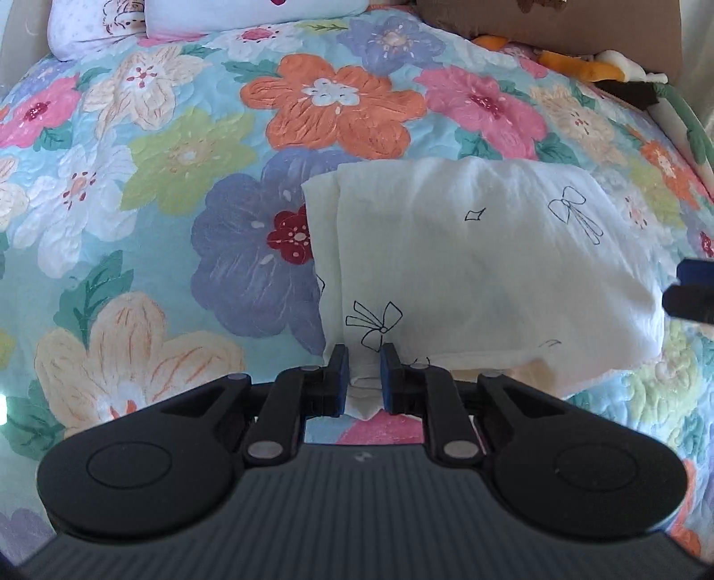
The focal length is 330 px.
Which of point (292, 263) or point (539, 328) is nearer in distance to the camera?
point (539, 328)

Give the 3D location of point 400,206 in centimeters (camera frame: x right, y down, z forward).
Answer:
(1.8, -3.2, 15.0)

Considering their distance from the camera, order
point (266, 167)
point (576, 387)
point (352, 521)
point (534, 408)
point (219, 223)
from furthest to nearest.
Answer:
point (266, 167), point (219, 223), point (576, 387), point (534, 408), point (352, 521)

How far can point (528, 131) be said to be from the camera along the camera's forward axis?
31.9 cm

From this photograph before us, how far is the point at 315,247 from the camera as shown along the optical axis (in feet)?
0.55

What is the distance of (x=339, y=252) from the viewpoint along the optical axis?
158 millimetres

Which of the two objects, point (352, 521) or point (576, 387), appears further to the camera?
point (576, 387)

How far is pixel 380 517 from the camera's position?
43 mm

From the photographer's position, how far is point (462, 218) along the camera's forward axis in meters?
0.15

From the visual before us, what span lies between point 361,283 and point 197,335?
0.10 metres

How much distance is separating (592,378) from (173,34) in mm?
574

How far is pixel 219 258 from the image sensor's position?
200 millimetres

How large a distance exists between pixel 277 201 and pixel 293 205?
1.3cm

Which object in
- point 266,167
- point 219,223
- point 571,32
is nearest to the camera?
point 219,223

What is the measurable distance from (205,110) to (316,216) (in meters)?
0.20

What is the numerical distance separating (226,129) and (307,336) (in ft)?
0.66

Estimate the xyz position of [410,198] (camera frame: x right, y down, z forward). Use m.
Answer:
(0.023, -0.036, 0.151)

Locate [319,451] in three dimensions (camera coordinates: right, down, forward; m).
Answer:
(-0.008, 0.036, 0.061)

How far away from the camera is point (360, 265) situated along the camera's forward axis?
0.503 ft

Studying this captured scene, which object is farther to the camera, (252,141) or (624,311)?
(252,141)

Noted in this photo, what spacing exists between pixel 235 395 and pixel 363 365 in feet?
0.24

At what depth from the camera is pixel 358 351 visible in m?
0.15

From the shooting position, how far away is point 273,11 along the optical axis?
342mm
